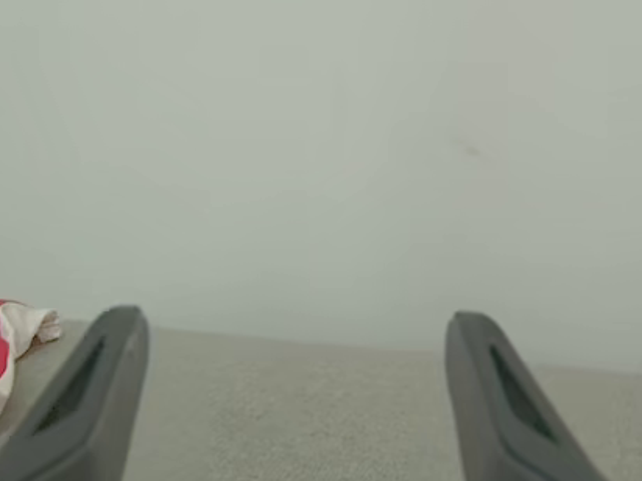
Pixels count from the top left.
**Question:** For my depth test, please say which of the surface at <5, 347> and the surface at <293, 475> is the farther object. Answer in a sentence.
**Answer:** As for the surface at <5, 347> and the surface at <293, 475>, the farther away is the surface at <5, 347>.

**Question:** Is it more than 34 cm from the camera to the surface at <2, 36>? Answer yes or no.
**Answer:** Yes.

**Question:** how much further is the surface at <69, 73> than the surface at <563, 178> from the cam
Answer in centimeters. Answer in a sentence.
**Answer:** From the camera, the surface at <69, 73> is more distant than the surface at <563, 178> by 17.0 cm.

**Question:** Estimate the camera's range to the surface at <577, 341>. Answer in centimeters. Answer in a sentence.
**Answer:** The camera sees the surface at <577, 341> at a depth of 60.2 cm.

